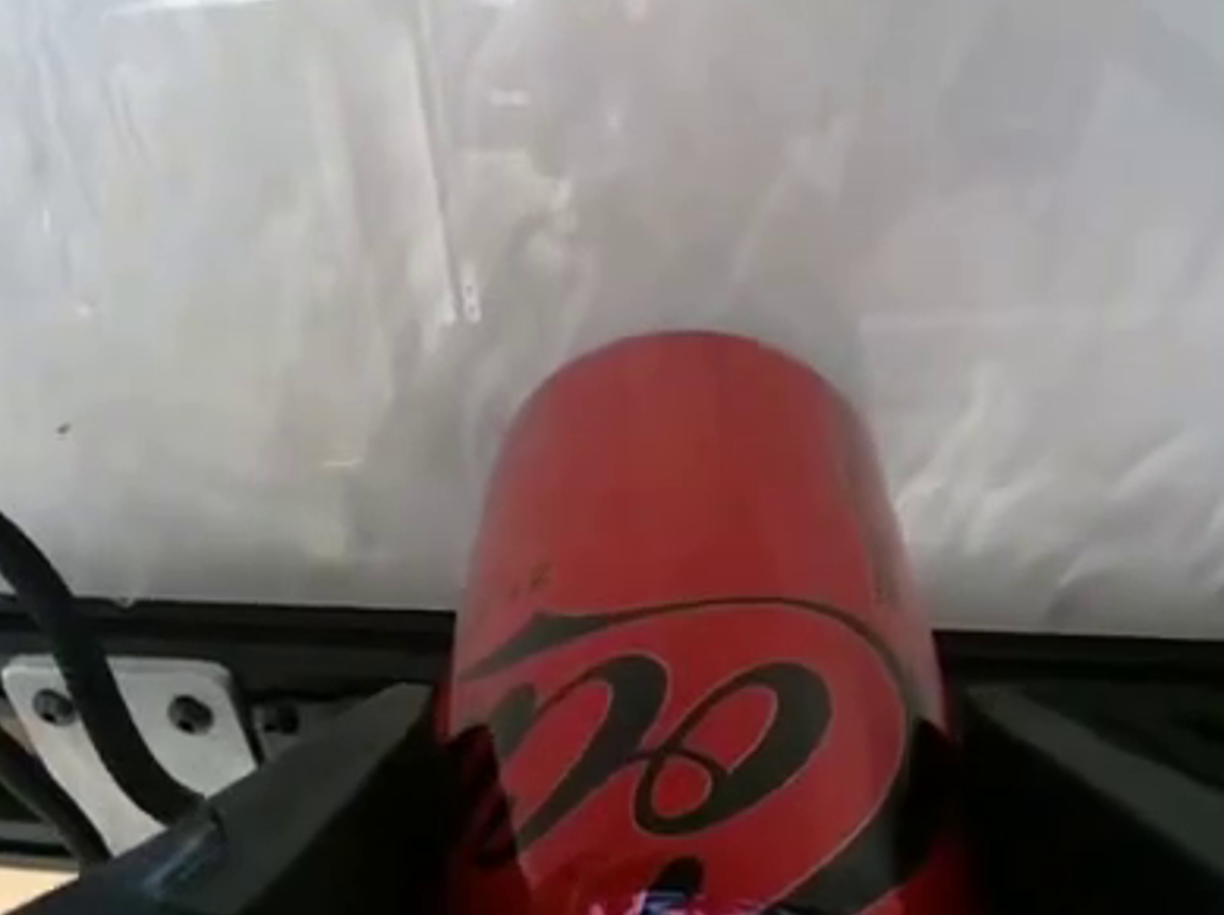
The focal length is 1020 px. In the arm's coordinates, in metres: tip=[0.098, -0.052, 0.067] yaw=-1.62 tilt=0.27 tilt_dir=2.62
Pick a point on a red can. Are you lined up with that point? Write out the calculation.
Red can: at (696, 724)
Where the gripper would land: (685, 409)
Offset right in the image: about 0.003 m
Offset up in the image: about 0.016 m, ignoring height (the point only appears below the landing spot because of the viewpoint)
Image right, in the arm's axes = (cos(yaw), sin(yaw)) = (cos(-1.62), sin(-1.62)) = (-0.049, -0.999)
Image up, in the arm's axes = (-sin(yaw), cos(yaw)) = (0.999, -0.049)
Move = offset right * image right + offset up * image up = 0.003 * (-0.049, -0.999) + 0.016 * (0.999, -0.049) = (0.016, -0.004) m
Goal = tip + move = (0.098, -0.052) + (0.016, -0.004) = (0.114, -0.056) m
Length of the move = sqrt(0.016^2 + (-0.004)^2) = 0.016 m
Lined up (within 0.02 m)? 0.016 < 0.02, so yes
